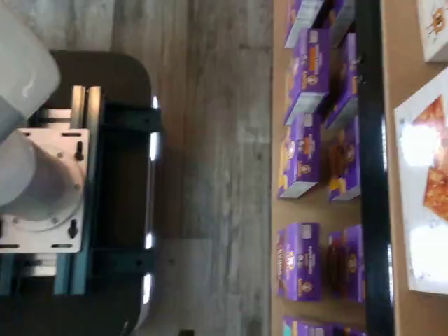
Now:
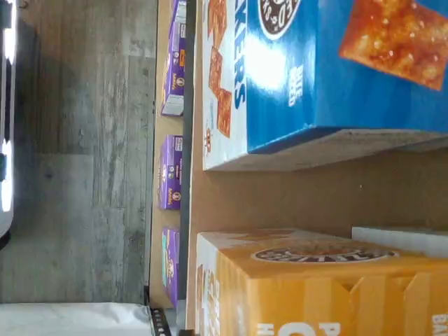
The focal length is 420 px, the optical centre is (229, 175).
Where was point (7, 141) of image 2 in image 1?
[148, 233]
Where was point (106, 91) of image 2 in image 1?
[223, 177]
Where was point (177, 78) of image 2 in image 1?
[302, 165]
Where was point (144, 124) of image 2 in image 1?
[259, 207]
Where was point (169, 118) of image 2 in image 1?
[288, 201]
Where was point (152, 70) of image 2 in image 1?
[266, 154]
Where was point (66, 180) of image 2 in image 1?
[186, 265]
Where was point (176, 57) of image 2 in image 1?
[300, 145]
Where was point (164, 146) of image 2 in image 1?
[288, 233]
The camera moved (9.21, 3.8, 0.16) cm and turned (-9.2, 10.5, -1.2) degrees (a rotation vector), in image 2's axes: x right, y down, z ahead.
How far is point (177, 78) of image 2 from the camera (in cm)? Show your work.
Same point in image 1: (302, 165)
Lens distortion: small
Corrected for the turn = (302, 165) rotated by (9.2, -10.5, 1.2) degrees = (226, 98)
Disparity in x = 226 - 177 = 49 px
Pixels from centre = 226 - 229 = -3 px
Depth = (focal length * move right - pixels from centre * move ahead) / disparity = (420 * 9.21 - (-3) * 0.16) / 49 = (3868.2 - (-0.48)) / 49 = 3868.68 / 49 = 79.0 cm
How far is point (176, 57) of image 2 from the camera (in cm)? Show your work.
Same point in image 1: (300, 145)
Lens distortion: small
Corrected for the turn = (300, 145) rotated by (9.2, -10.5, 1.2) degrees = (224, 77)
Disparity in x = 224 - 176 = 48 px
Pixels from centre = 224 - 229 = -5 px
Depth = (focal length * move right - pixels from centre * move ahead) / disparity = (420 * 9.21 - (-5) * 0.16) / 48 = (3868.2 - (-0.8)) / 48 = 3869 / 48 = 80.6 cm
